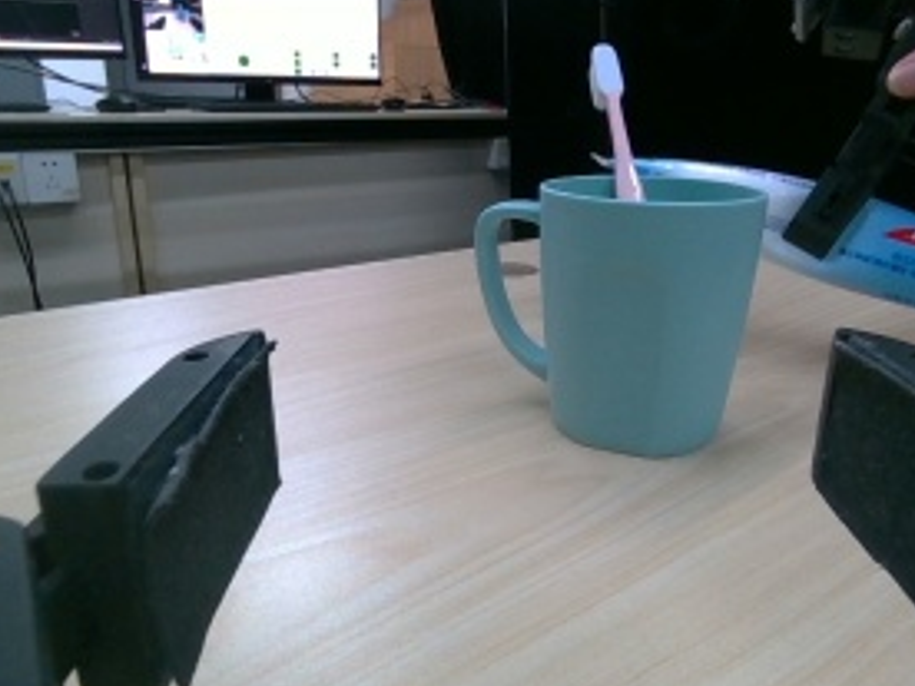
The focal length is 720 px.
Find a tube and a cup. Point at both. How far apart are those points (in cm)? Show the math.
Tube: at (906, 260), depth ~ 32.9 cm
Cup: at (648, 263), depth ~ 25.0 cm
Offset across the image ~ 13.9 cm
Depth offset = 32.9 - 25.0 = 7.9 cm
Total distance = sqrt(offset across the image**2 + depth offset**2) = sqrt(13.9**2 + 7.9**2) = 16.0 cm
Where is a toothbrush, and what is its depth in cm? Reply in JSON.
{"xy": [608, 84], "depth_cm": 33.1}
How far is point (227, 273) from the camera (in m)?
1.533
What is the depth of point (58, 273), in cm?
132.3
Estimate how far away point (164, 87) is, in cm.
174.6
